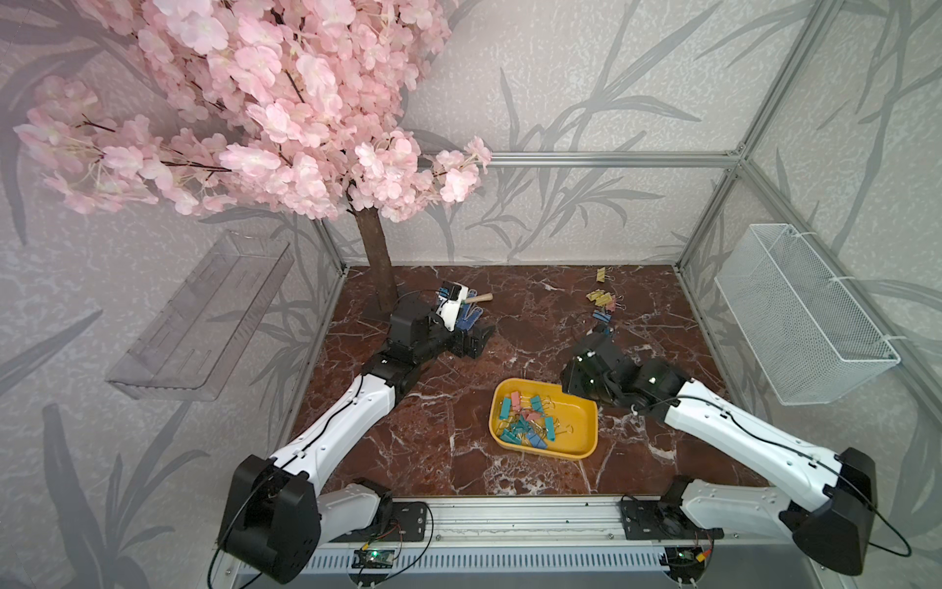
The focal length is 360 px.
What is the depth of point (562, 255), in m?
1.257
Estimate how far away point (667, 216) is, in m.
1.140
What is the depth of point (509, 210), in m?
1.115
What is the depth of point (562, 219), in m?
1.150
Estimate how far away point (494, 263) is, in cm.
125.7
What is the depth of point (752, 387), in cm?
95.4
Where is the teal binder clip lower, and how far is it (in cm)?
(507, 406), 89.1 cm
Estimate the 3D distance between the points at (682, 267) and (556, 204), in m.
0.522
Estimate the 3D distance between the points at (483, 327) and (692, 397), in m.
0.377
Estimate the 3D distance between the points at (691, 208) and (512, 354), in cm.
71.0
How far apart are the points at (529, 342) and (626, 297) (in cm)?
35.7
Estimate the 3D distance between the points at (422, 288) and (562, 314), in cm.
45.4
